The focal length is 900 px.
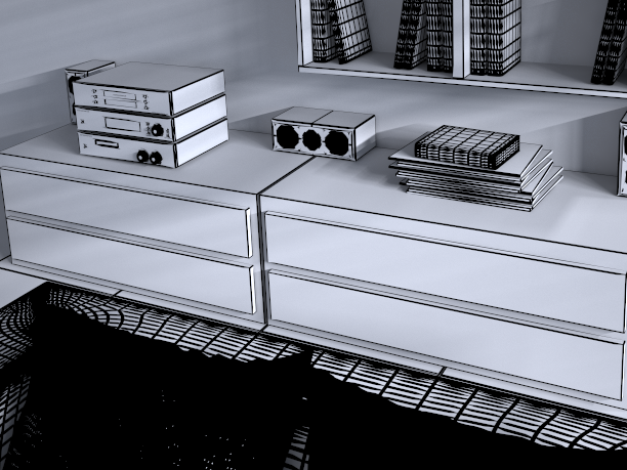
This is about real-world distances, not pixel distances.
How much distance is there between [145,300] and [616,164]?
1.63m

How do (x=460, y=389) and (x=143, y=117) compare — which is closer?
(x=460, y=389)

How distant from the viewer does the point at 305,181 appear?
2.92m

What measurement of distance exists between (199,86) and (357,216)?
2.64 ft

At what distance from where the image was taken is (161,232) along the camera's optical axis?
306cm

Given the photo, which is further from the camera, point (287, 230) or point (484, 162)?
point (287, 230)

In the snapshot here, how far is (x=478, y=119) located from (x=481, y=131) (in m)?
0.19

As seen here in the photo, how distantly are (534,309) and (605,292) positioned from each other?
20 cm

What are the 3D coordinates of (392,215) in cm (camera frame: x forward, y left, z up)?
(264, -23, 6)

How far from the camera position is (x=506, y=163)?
2686 mm

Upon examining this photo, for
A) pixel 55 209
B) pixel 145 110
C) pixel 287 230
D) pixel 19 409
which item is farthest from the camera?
pixel 55 209

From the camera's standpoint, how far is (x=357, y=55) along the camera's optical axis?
2.95m

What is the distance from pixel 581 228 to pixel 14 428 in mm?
1516

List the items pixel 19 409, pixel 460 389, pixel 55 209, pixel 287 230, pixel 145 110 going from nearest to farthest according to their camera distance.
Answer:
pixel 460 389 → pixel 19 409 → pixel 287 230 → pixel 145 110 → pixel 55 209

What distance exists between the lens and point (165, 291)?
3.15 metres

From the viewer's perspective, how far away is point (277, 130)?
3.17m

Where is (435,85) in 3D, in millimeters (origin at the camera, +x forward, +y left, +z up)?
(3009, -413, 499)

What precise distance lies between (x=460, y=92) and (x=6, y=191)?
1697 millimetres

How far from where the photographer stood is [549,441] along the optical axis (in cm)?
151

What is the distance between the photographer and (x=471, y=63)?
2.68m

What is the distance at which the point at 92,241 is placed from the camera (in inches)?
127

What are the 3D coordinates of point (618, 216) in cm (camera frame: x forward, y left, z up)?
(256, -85, 5)
